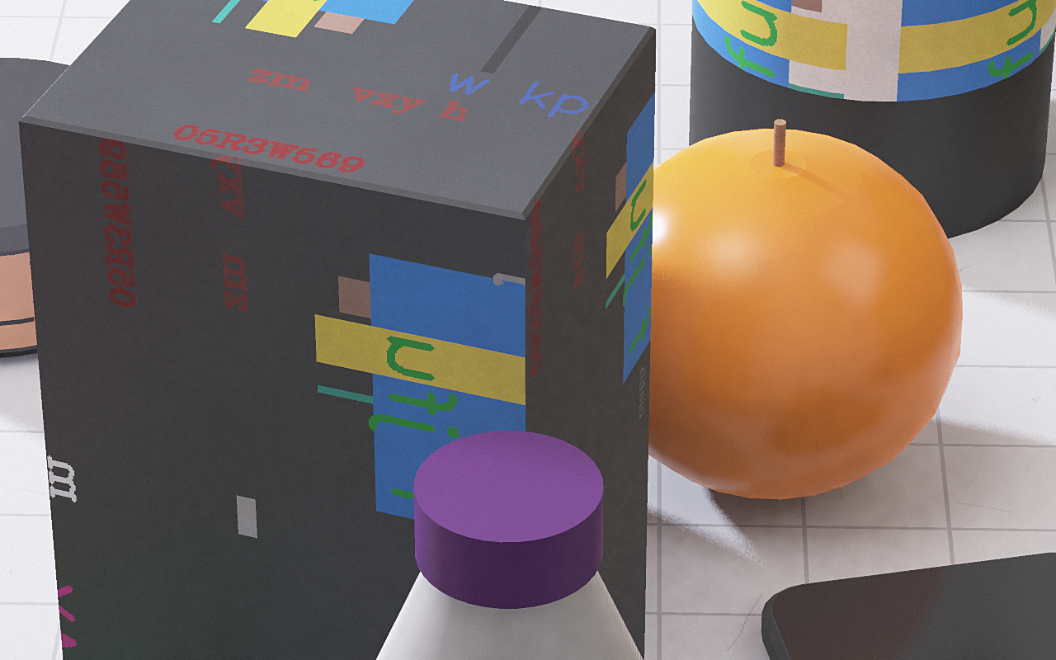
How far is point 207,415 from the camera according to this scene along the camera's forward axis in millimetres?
705

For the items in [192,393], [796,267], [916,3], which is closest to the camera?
[192,393]

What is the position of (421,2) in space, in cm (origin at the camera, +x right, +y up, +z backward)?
(-1.9, 5.8, -71.7)

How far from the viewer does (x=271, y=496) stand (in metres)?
0.710

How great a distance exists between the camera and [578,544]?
63.4 centimetres

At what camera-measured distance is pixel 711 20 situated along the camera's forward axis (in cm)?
96.1

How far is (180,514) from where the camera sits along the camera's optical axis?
720mm

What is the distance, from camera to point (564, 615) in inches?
25.24

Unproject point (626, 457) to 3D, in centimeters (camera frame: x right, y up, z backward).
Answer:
(1.8, -2.3, -74.8)

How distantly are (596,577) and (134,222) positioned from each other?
104mm

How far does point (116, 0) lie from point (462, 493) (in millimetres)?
453

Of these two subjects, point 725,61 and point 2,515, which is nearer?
point 2,515

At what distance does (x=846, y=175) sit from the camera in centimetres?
85.3

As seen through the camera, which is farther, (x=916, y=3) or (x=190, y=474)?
(x=916, y=3)

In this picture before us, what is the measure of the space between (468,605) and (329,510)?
7.3 centimetres

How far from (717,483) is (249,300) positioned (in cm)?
19.7

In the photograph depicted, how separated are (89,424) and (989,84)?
30.8 centimetres

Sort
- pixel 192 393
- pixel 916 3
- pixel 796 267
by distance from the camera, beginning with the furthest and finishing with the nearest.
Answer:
pixel 916 3
pixel 796 267
pixel 192 393

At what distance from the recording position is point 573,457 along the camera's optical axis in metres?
0.647

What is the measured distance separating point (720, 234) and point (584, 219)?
152mm

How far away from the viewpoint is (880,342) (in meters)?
0.839

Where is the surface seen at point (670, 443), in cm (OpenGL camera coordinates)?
(3.0, -2.4, -85.5)
